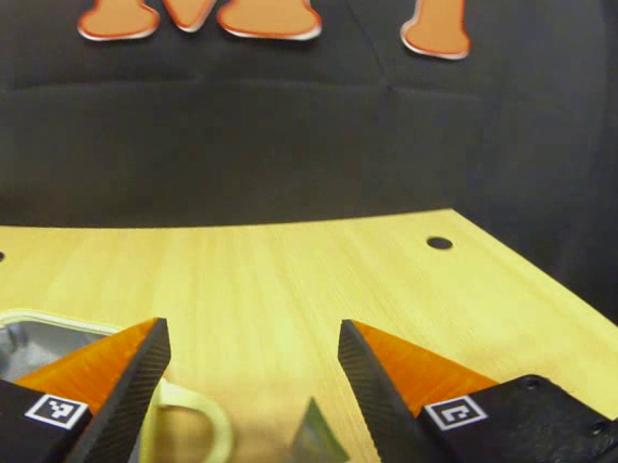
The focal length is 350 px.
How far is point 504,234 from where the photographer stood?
33.69 inches

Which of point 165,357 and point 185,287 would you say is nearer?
point 165,357

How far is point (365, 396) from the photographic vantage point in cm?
11.8

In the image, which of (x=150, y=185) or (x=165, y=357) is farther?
(x=150, y=185)

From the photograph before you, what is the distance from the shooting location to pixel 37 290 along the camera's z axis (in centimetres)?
42.2

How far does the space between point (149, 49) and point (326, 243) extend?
1.626 feet

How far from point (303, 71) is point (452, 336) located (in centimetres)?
52.5

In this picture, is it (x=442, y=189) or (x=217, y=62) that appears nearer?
(x=217, y=62)

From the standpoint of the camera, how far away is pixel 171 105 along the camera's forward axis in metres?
0.496

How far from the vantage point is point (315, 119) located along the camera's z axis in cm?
58.3

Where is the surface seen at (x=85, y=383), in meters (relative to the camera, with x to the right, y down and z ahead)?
(-0.068, 0.061, 0.086)

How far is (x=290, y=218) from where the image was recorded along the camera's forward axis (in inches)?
27.37

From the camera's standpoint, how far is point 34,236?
546mm

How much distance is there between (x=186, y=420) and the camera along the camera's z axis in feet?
0.956

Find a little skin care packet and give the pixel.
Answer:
(315, 439)

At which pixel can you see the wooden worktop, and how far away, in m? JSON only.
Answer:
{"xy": [257, 290], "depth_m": 0.517}

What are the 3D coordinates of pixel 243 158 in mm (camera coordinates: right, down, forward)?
(-114, -145, 592)

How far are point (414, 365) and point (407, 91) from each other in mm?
622

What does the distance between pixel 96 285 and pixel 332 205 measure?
1.548 feet
